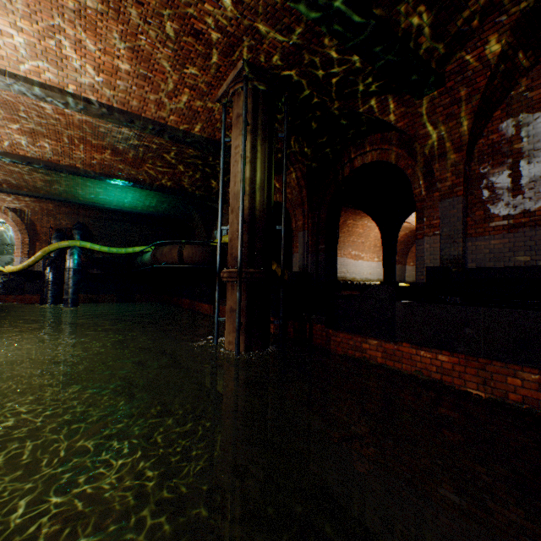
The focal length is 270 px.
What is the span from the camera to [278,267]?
1179cm

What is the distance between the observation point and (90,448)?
8992mm

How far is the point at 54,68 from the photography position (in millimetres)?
5547

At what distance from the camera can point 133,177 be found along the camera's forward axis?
11109 mm

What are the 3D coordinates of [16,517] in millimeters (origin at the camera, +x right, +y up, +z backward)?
(-5895, -5738, -6277)

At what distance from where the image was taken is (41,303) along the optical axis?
573 inches

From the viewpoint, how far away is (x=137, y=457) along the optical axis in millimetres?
8414

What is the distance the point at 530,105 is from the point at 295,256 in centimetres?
724

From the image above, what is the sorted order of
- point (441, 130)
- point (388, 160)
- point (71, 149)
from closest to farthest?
point (441, 130), point (388, 160), point (71, 149)

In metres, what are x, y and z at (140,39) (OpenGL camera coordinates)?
(-2.44, 4.35, -5.09)

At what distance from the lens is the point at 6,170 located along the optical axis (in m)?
11.5

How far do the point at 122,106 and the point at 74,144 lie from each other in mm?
3808

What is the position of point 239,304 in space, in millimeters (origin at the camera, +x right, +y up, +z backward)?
(-619, -687, -5426)

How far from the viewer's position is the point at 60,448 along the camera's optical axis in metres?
8.94

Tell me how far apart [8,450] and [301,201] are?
41.7 ft

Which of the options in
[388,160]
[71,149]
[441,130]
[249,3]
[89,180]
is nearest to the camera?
[249,3]

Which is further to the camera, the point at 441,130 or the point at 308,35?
the point at 441,130

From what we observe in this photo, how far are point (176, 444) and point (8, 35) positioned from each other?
425 inches

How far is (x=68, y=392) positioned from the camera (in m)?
13.3

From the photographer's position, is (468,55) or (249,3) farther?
(468,55)

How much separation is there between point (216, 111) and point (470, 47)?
17.7ft

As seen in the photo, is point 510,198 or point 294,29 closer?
point 294,29

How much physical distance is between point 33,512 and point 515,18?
1376cm
